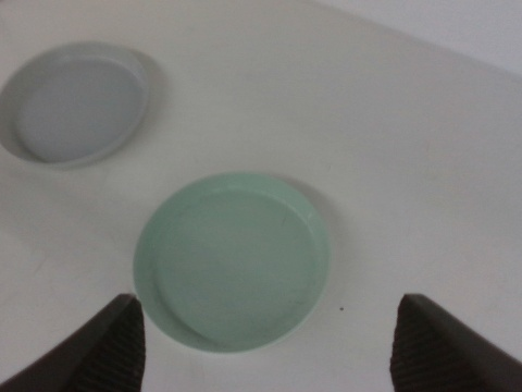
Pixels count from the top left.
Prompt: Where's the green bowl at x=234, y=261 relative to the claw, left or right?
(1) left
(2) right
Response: (1) left

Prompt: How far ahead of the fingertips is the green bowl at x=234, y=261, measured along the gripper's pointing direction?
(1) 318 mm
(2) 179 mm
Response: (1) 318 mm

